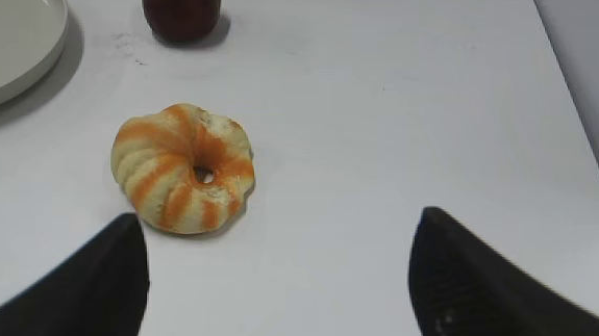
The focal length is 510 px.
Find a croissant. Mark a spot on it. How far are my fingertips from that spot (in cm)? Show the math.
Where the fingertips would meet: at (282, 253), depth ≈ 12.1 cm
Croissant: at (183, 182), depth ≈ 34.6 cm
Ahead = object depth − fingertip depth = 34.6 − 12.1 = 22.5 cm
Right of the fingertips ≈ -6.9 cm
Down from the fingertips ≈ -0.1 cm
Total distance = √(ahead² + right² + down²) = √(22.5² + (-6.9)² + (-0.1)²) = 23.5 cm
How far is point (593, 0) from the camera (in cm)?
48.4
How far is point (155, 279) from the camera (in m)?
0.34
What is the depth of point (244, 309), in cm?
32.8
